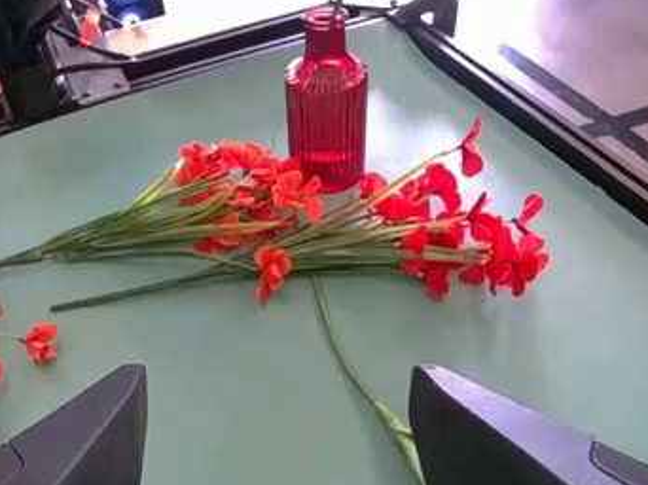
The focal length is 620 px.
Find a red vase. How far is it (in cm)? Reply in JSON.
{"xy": [324, 97], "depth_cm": 43.0}
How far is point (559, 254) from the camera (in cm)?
41.1
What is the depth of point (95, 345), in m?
0.40
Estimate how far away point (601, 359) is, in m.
0.35
